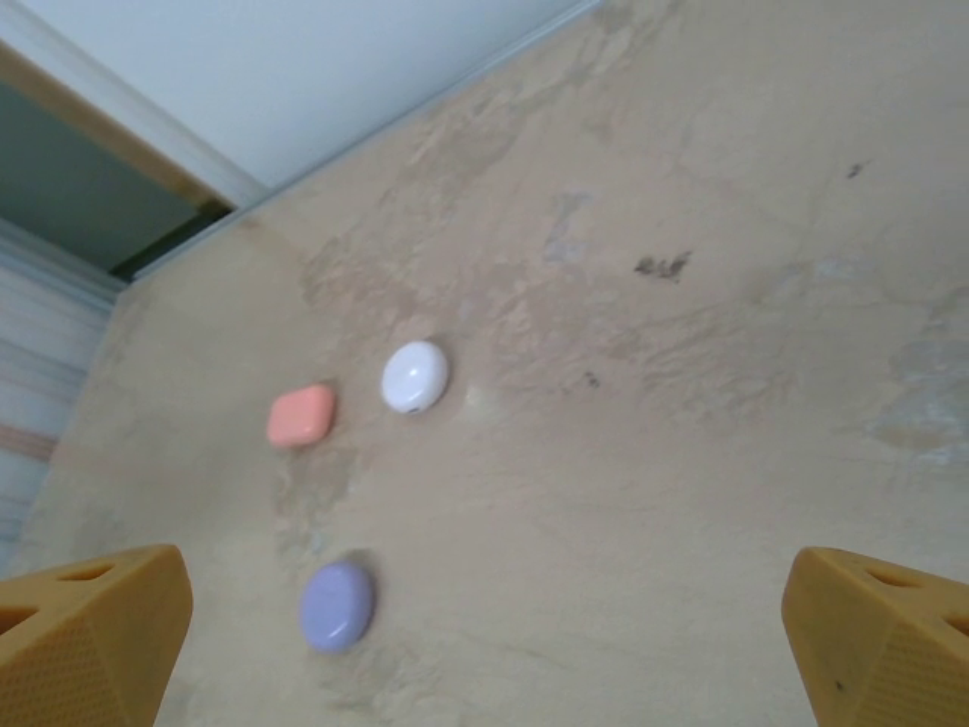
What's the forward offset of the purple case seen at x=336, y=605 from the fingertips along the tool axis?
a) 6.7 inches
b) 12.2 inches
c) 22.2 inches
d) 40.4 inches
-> a)
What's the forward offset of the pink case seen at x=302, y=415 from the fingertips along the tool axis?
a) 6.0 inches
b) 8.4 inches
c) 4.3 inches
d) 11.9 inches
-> d)
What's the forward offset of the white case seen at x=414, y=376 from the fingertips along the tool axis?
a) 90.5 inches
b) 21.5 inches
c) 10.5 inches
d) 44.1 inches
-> c)
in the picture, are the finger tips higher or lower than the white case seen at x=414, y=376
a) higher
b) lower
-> b)
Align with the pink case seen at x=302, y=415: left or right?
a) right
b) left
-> b)
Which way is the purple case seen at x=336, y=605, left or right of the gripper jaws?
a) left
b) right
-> a)
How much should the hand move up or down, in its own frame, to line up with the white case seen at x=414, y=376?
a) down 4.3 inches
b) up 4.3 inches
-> a)
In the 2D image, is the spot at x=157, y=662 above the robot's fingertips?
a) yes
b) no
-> b)
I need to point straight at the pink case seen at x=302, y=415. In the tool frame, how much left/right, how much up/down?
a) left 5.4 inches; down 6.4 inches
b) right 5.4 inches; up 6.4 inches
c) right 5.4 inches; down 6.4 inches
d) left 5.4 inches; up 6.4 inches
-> a)
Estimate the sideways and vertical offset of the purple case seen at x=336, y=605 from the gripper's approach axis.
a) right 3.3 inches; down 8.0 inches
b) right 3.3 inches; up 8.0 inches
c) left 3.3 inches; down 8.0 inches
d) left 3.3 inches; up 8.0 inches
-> c)
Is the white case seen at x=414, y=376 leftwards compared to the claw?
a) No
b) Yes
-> b)
